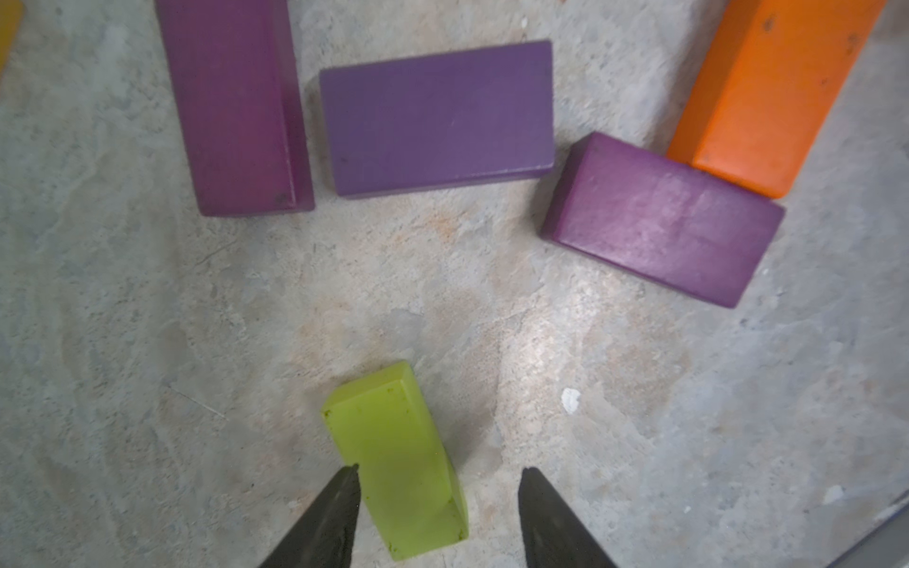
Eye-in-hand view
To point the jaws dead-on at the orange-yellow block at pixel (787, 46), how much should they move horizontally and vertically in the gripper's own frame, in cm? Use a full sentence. In the gripper's own frame, pointing the fingers straight at the orange-yellow block at pixel (787, 46) calls for a shift of 8.3 centimeters to the right and 10.4 centimeters up.
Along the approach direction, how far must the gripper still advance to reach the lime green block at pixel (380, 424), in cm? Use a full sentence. The along-axis distance from the fingertips to the lime green block at pixel (380, 424) works out to 0.9 centimeters.
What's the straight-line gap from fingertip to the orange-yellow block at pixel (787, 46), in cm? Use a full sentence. The Euclidean distance from the gripper fingertips to the orange-yellow block at pixel (787, 46) is 13.7 centimeters.
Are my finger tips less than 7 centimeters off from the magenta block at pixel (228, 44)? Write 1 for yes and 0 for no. 0
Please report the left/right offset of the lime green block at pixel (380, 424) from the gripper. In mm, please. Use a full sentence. The lateral move that lines the hand up with the lime green block at pixel (380, 424) is 19 millimeters to the left.
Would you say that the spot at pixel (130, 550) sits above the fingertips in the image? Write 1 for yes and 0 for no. 0.
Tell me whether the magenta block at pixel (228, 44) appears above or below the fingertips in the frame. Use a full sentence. The magenta block at pixel (228, 44) appears above the fingertips in the frame.
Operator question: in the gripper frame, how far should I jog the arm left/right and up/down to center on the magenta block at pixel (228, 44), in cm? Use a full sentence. To line the gripper up with the magenta block at pixel (228, 44) in its own frame, it should move 5.3 centimeters to the left and 10.5 centimeters up.
